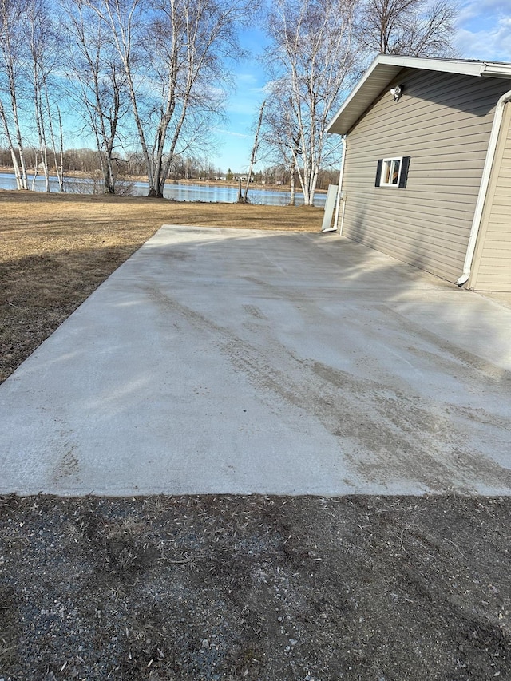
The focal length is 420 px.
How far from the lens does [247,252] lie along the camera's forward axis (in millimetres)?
7664

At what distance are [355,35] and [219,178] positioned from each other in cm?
4923

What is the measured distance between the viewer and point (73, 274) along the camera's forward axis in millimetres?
5414

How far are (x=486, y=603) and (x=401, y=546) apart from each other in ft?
0.99

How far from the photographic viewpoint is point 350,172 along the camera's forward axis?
11.0m

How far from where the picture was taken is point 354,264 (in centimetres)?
720

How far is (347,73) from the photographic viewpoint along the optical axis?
19.9 metres

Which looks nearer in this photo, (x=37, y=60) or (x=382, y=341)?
(x=382, y=341)

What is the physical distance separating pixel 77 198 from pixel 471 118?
1779cm

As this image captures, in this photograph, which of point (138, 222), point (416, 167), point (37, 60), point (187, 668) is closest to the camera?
point (187, 668)

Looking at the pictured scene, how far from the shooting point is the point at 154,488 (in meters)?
1.76

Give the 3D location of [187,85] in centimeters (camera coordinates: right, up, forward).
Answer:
(-338, 1259, 2089)

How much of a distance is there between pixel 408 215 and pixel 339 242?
2.65m

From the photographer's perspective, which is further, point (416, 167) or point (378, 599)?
point (416, 167)

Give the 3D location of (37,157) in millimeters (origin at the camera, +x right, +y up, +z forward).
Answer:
(-16304, 13652, 31547)

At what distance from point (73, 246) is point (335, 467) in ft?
22.3

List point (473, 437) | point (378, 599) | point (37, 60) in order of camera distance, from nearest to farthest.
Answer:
point (378, 599) → point (473, 437) → point (37, 60)

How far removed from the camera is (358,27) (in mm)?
18688

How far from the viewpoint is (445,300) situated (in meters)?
5.12

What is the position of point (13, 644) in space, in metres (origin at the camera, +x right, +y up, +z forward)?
(-0.66, -0.83, 1.15)

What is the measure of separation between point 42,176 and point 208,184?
22.1 meters

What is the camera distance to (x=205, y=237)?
369 inches

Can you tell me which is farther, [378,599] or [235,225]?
[235,225]
